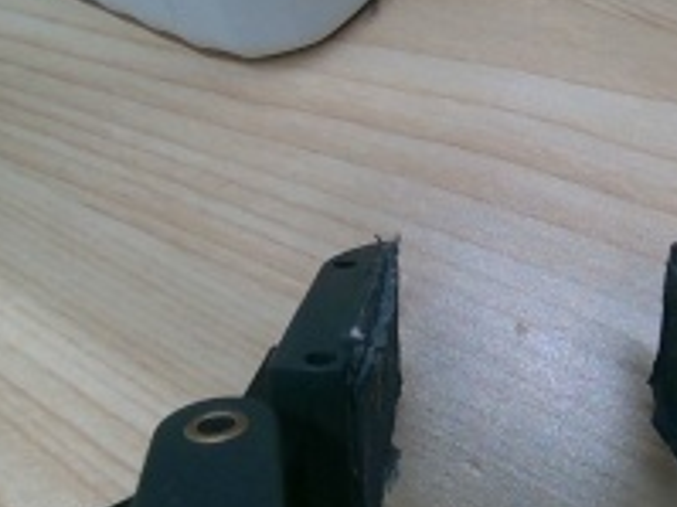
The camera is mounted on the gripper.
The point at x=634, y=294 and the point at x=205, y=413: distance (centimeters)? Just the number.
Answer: 7.1
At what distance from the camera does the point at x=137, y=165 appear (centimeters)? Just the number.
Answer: 14.2
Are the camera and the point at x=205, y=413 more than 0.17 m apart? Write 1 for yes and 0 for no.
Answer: 0
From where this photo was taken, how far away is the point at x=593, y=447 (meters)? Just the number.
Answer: 0.100
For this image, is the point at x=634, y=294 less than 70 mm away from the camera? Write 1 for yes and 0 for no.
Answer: 0
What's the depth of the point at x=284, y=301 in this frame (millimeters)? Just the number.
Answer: 122
